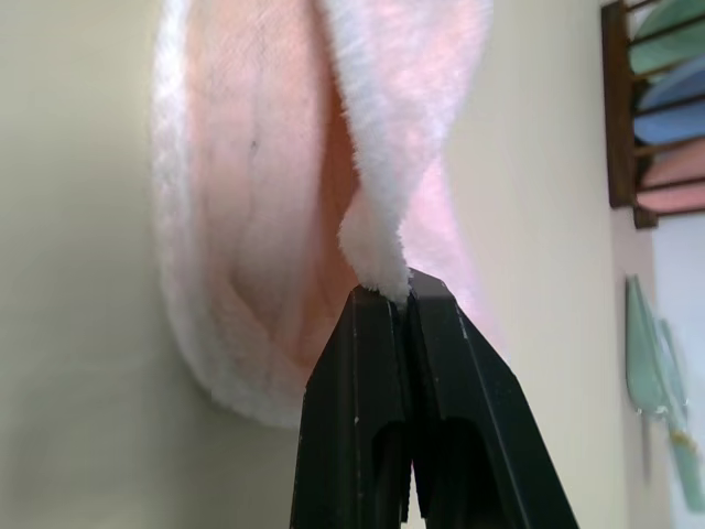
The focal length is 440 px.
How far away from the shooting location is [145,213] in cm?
9.1

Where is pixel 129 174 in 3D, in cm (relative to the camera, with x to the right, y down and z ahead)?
(-4.5, -1.9, 9.0)

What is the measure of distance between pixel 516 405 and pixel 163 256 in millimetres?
73

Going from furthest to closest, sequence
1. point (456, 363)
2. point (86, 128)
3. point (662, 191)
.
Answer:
point (662, 191) > point (86, 128) > point (456, 363)

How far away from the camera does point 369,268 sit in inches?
3.18

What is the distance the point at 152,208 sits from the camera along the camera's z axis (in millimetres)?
91

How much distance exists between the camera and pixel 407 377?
0.069 m

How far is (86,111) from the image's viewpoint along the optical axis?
0.087 metres

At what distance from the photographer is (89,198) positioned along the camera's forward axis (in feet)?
0.283

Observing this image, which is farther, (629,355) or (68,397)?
(629,355)

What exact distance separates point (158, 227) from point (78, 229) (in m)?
0.015

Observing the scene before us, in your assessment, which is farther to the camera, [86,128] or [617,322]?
[617,322]

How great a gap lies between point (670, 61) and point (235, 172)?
17.50 inches

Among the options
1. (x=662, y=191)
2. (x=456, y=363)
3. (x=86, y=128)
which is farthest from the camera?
(x=662, y=191)

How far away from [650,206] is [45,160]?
0.477 m

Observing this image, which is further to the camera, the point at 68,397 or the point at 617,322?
the point at 617,322

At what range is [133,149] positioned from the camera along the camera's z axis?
3.58 inches

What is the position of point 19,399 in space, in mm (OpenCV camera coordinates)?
(-59, 24, 77)

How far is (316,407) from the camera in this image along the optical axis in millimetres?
62

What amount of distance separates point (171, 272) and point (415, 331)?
2.12 inches

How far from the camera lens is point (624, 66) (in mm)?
393

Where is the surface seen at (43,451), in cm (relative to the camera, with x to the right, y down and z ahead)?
(-5.6, 3.4, 7.9)

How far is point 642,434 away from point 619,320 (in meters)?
0.136
